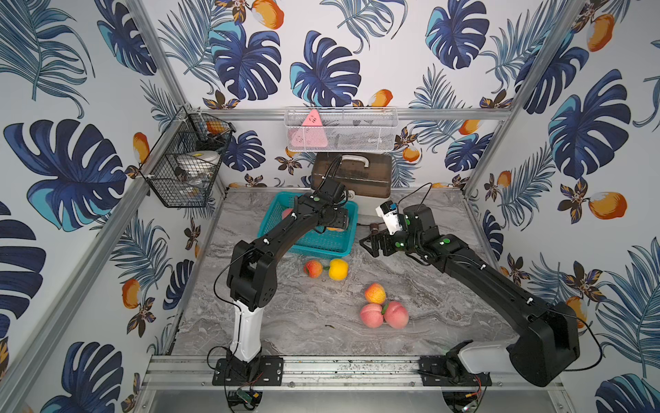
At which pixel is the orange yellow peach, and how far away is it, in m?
(375, 293), 0.855 m
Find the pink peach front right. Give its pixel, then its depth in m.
(396, 315), 0.800 m
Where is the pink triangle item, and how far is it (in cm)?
(311, 134), 90.5 cm
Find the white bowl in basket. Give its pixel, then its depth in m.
(200, 165), 0.816 m
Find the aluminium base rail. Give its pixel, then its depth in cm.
(165, 371), 77.6 cm
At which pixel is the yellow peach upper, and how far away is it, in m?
(338, 269), 0.914 m
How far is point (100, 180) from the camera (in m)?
0.603
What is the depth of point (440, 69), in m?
0.850
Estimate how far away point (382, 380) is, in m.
0.749
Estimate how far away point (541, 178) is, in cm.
82.3
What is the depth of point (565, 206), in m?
0.731
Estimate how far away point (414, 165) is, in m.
1.178
